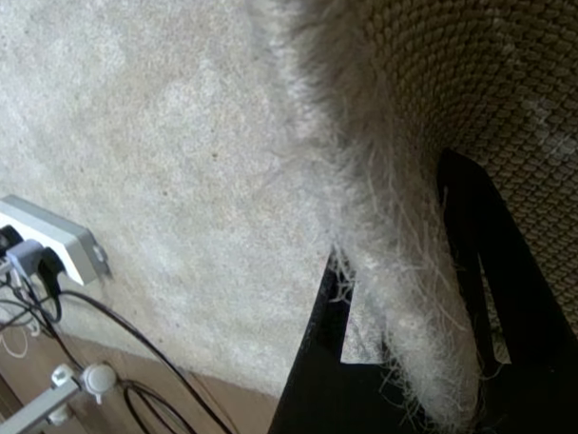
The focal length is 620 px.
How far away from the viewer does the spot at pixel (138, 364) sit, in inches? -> 33 in.
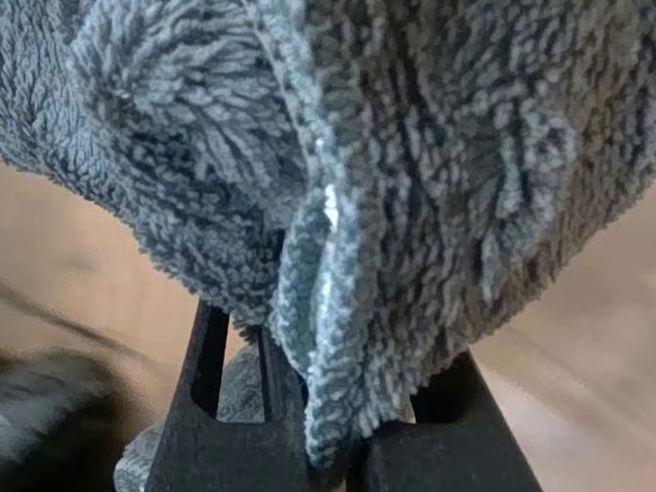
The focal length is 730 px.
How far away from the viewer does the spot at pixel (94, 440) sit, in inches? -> 21 in.
